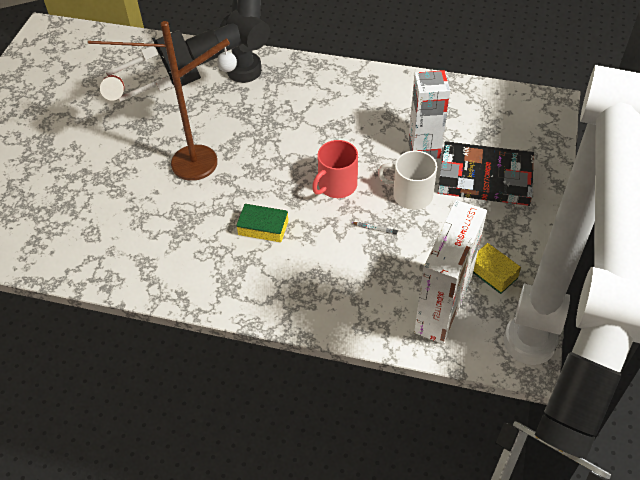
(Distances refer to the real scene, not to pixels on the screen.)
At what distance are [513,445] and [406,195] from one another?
786 millimetres

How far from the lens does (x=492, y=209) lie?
1672 mm

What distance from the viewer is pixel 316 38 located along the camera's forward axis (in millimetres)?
3325

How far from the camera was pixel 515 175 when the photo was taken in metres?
1.693

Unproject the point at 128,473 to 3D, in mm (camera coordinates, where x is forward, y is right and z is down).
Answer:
(2189, -533, 650)

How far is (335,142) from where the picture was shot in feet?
5.515

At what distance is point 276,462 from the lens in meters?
2.199

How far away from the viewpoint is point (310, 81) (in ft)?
6.337

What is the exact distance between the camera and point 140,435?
7.404ft

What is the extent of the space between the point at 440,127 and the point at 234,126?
1.590ft

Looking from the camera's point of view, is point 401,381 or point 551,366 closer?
point 551,366

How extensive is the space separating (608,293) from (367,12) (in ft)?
9.070

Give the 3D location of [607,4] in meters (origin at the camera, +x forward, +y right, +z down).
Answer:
(3.423, 1.251, -1.024)

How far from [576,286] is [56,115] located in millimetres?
1299

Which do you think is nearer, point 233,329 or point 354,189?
point 233,329

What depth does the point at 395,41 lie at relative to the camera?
3302mm

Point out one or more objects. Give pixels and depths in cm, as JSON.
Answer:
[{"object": "sponge", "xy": [262, 222], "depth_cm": 162.0}]

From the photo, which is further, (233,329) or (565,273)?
(233,329)
